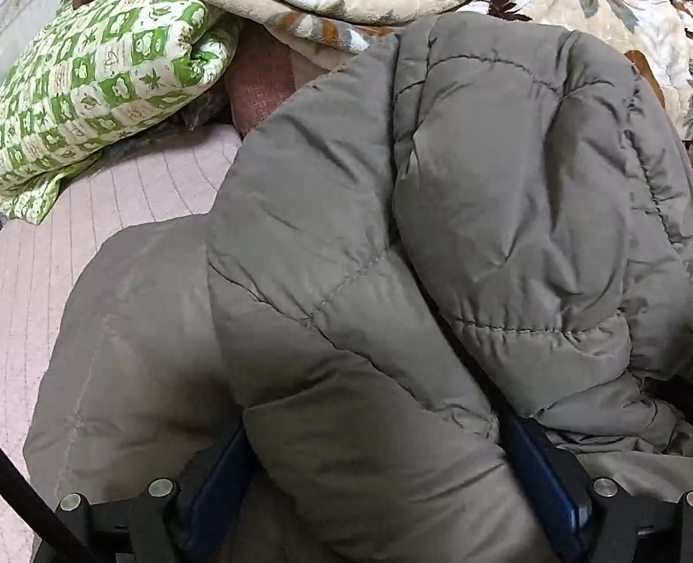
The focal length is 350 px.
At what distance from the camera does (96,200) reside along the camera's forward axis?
1.137ft

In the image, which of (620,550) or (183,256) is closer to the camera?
(620,550)

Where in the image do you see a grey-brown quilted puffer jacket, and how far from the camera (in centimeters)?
(444, 211), 8.7 centimeters

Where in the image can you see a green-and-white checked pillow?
[94, 91]

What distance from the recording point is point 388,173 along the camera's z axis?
104 mm

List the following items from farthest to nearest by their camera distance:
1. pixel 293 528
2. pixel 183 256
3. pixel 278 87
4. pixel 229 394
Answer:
1. pixel 278 87
2. pixel 183 256
3. pixel 229 394
4. pixel 293 528

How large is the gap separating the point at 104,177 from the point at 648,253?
0.529 meters

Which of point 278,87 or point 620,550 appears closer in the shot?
point 620,550

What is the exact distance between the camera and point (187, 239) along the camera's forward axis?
154 millimetres

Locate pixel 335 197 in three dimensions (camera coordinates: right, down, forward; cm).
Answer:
(-0.3, -2.5, 10.3)

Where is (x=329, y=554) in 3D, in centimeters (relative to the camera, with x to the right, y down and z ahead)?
(-0.6, 6.9, 7.1)

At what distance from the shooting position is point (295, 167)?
10.8 centimetres

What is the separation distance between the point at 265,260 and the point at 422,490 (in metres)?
0.076

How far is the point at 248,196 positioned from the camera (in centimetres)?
11.0

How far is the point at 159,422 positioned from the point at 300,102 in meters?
0.119

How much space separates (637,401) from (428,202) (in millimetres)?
97

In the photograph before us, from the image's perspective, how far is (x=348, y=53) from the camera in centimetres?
29.1

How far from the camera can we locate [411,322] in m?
0.095

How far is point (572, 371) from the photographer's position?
7.9cm
